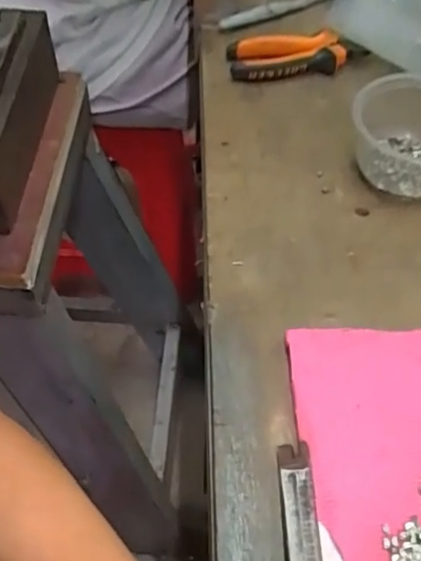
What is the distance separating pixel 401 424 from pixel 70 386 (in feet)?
1.303

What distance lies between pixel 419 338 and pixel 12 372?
16.82 inches

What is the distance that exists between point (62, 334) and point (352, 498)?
362 millimetres

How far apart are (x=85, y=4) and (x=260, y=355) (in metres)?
0.666

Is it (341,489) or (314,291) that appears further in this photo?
(314,291)

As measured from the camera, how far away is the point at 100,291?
1.351 m

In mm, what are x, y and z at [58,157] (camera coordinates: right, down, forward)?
(-165, -131, 678)

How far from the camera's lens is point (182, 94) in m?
0.946

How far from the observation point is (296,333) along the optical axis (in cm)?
45.3

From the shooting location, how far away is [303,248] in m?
0.519

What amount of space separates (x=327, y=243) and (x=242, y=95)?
20.9 centimetres

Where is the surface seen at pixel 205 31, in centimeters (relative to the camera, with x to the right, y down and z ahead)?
(-0.6, -26.9, 70.7)

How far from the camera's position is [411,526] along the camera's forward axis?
0.364 m

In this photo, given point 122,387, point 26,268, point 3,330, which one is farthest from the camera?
point 122,387

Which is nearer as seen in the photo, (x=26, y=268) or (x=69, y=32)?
(x=26, y=268)

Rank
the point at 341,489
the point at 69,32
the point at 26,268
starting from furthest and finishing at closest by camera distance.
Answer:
the point at 69,32 > the point at 26,268 > the point at 341,489

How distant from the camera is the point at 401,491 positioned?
1.251ft

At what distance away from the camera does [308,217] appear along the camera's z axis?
0.539 m

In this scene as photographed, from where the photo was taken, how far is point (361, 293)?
1.622ft

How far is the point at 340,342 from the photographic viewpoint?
451 millimetres

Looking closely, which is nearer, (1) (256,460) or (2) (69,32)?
(1) (256,460)

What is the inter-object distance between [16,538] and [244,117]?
450mm

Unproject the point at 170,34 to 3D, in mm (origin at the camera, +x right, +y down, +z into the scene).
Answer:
(-58, -346, 918)
